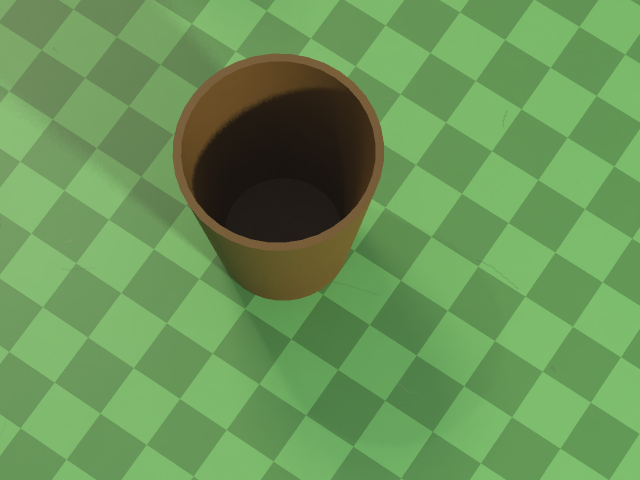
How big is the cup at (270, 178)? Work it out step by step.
Physical span ≈ 7.4 cm
Edges: (198, 221), (377, 117)
Span in pixels = sqrt((377 - 198)^2 + (221 - 117)^2) = 207 px
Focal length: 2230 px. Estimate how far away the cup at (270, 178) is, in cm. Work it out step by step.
Depth = focal length * physical span / span in pixels = 2230 * 7.4 / 207 = 79.7 cm
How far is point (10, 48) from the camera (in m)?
0.899
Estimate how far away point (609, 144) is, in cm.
88.4
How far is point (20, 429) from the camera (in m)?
0.848
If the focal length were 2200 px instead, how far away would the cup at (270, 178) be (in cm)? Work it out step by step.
Depth = focal length * physical span / span in pixels = 2200 * 7.4 / 207 = 78.6 cm
